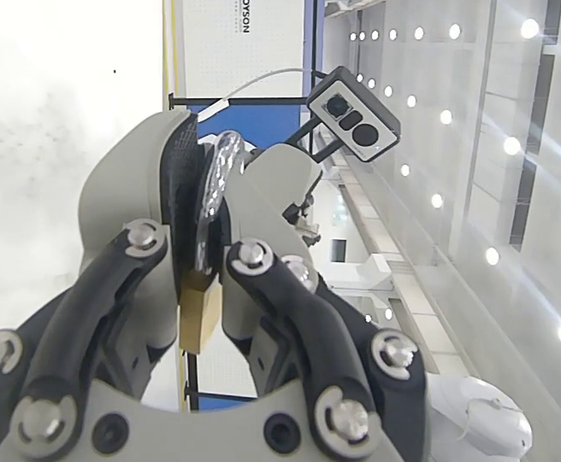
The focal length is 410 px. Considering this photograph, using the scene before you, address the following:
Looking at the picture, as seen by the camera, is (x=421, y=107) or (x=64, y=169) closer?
(x=64, y=169)

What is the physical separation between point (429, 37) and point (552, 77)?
2.333m

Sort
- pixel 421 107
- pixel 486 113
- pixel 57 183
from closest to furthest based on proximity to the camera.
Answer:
pixel 57 183
pixel 486 113
pixel 421 107

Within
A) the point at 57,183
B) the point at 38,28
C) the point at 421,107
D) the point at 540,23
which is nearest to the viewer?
the point at 38,28

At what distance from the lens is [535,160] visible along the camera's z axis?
6.611 metres

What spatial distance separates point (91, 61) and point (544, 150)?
24.481 ft

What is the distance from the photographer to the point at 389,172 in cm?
895.3

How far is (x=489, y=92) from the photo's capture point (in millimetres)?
7063

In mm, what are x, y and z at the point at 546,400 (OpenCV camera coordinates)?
(3488, 2204, 6314)

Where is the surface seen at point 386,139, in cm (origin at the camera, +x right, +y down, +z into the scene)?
(7.5, -6.5, 30.1)

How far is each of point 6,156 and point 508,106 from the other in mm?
7732

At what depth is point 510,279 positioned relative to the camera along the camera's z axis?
23.087 ft

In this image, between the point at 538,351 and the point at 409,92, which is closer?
the point at 538,351

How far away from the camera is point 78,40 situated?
345 millimetres

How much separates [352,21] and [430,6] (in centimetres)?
148.3

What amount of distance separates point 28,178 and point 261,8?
2907 millimetres

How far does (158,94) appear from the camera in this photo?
64.3 cm

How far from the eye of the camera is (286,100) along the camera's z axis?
3.071 m

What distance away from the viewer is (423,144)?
8256mm

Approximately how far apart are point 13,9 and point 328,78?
237 mm

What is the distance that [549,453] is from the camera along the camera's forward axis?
6.188m

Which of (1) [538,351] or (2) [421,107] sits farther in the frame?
(2) [421,107]

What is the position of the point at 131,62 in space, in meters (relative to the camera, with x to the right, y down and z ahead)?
(-0.197, -0.223, 0.499)
